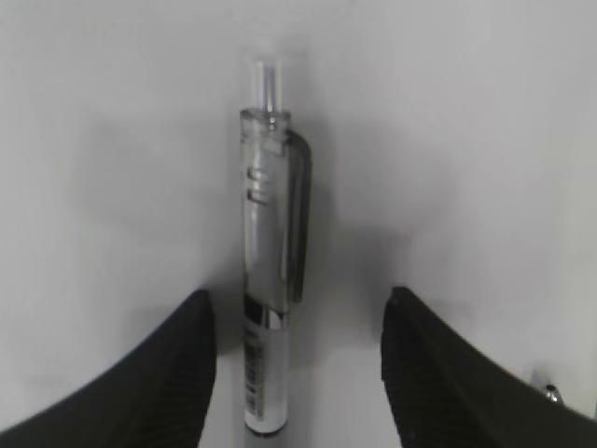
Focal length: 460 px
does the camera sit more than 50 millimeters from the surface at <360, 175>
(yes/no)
Yes
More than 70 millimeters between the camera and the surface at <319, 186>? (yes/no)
Yes
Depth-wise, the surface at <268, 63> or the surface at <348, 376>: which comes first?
Weighing the surface at <268, 63> against the surface at <348, 376> for camera distance, the nearer is the surface at <268, 63>.
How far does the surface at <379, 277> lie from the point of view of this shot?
The depth of the surface at <379, 277> is 119 millimeters.
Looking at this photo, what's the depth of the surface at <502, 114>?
The depth of the surface at <502, 114> is 106 millimeters.
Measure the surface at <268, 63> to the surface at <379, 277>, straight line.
Measured in 3D, the distance from the surface at <268, 63> to the surface at <379, 277> is 60 millimeters.
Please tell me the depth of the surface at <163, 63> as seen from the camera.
The surface at <163, 63> has a depth from the camera of 98 millimeters.
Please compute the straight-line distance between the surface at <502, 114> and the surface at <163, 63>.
The surface at <163, 63> lies at a distance from the surface at <502, 114> of about 76 millimeters.
